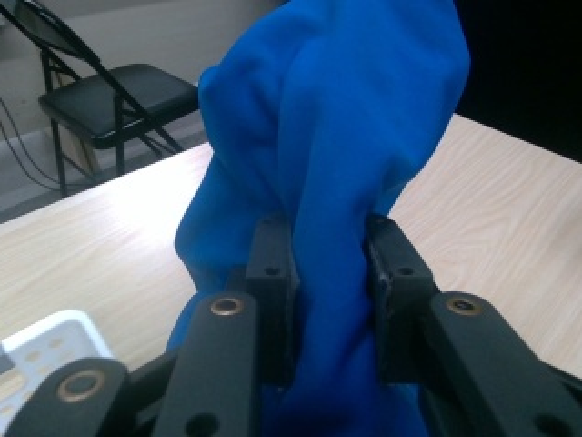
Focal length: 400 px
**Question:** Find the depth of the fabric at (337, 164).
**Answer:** Approximately 0.088 metres

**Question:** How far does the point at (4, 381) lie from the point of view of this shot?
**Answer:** Approximately 0.255 metres

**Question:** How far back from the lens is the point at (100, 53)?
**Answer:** Approximately 1.380 metres

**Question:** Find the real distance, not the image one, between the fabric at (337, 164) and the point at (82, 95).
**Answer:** Approximately 1.302 metres

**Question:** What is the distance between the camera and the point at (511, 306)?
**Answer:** Approximately 0.360 metres

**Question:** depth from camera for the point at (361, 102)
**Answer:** Approximately 0.091 metres

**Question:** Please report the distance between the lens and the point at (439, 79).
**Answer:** Approximately 0.095 metres

